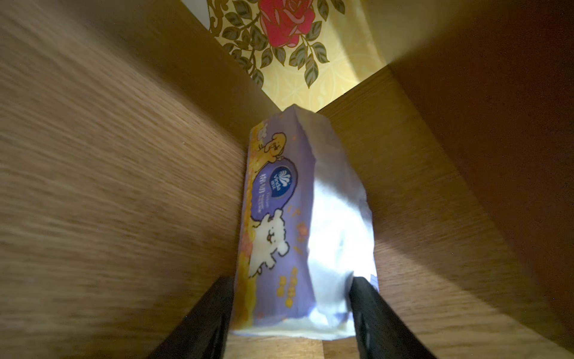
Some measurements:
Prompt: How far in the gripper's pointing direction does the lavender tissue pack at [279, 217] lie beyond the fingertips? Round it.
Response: About 0.02 m.

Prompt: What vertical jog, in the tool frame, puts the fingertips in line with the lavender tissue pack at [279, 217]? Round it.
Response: Up by 0.02 m.

